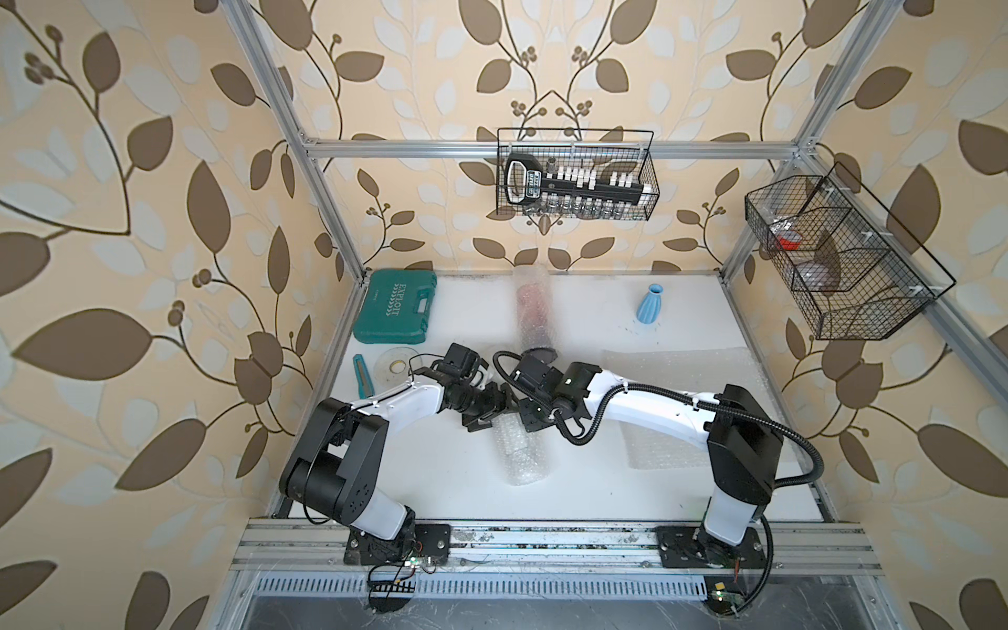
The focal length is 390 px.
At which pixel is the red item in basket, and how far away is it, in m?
(780, 242), 0.827 m
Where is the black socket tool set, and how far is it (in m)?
(569, 190), 0.846 m
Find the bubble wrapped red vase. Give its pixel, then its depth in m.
(534, 289), 1.059 m
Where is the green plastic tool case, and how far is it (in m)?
(395, 306), 1.083 m
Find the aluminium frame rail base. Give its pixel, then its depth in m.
(496, 575), 0.726 m
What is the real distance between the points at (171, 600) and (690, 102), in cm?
134.0
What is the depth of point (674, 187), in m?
1.030
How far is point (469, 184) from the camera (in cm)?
102.0
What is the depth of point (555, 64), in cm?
80.8
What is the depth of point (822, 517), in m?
0.790
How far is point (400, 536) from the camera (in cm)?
65.7
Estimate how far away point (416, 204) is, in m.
1.065
